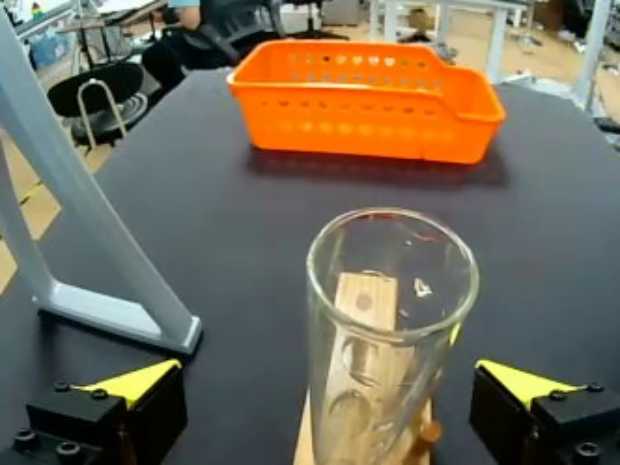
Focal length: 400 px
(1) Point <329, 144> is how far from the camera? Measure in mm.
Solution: 426 mm
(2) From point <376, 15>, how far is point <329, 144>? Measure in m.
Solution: 2.347 m
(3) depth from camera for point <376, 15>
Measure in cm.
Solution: 231.4 cm
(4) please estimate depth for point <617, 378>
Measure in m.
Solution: 0.217 m
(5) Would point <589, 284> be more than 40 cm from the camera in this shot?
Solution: no
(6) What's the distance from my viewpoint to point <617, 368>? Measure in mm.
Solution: 222 mm
